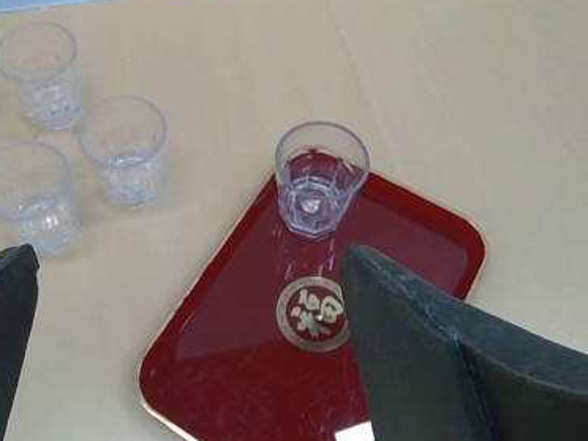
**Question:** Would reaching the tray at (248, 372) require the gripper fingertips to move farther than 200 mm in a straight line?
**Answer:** yes

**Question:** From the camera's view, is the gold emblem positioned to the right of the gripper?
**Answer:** yes

